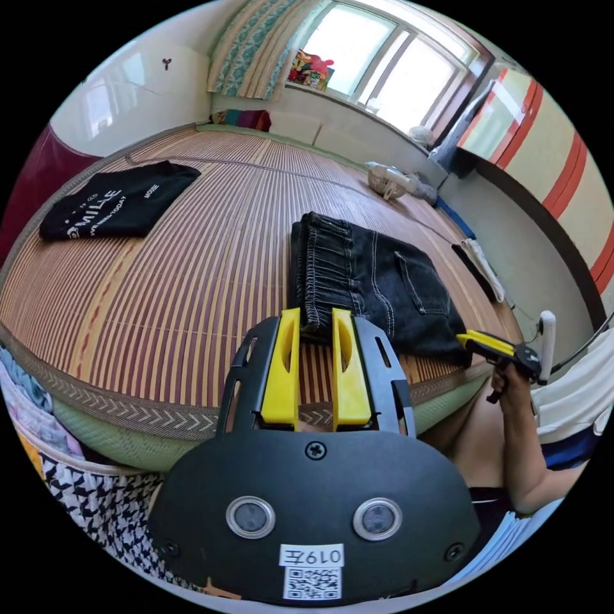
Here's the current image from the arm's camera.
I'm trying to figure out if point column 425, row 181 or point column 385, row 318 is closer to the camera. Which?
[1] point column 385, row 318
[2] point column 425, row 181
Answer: [1] point column 385, row 318
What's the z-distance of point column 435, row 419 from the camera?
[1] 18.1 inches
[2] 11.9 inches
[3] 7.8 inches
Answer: [2] 11.9 inches
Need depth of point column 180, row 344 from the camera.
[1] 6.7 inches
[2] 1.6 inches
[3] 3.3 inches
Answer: [1] 6.7 inches
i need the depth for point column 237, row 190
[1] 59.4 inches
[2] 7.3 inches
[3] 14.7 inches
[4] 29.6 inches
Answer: [3] 14.7 inches
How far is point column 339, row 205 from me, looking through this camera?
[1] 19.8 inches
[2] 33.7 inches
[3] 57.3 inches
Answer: [1] 19.8 inches
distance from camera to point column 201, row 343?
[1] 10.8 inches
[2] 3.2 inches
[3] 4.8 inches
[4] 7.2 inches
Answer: [4] 7.2 inches
